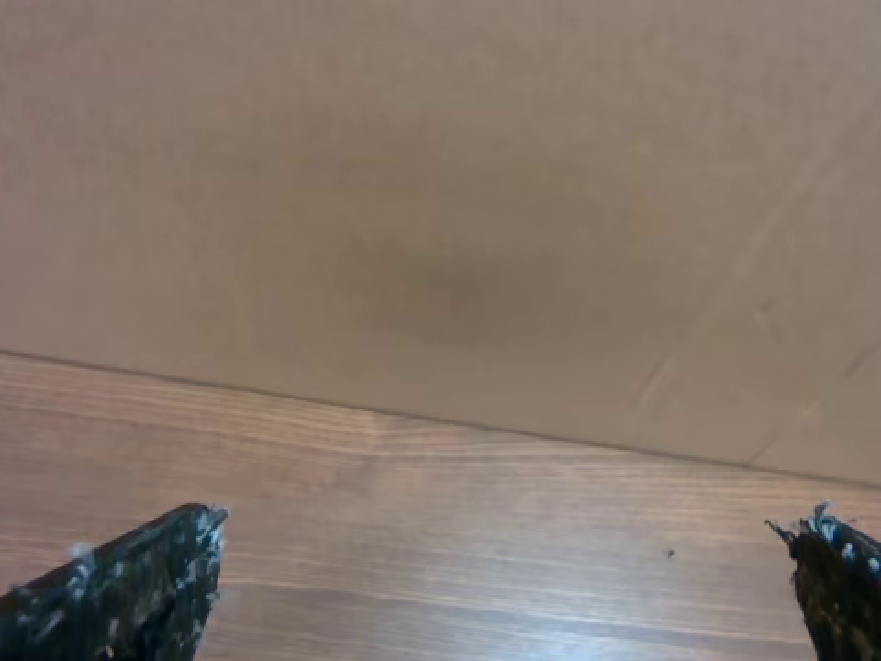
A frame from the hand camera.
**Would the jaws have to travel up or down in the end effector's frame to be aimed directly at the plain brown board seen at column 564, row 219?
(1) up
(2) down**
(2)

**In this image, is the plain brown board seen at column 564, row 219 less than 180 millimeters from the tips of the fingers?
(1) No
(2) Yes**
(1)

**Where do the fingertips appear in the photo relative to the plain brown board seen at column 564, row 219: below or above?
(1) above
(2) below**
(2)

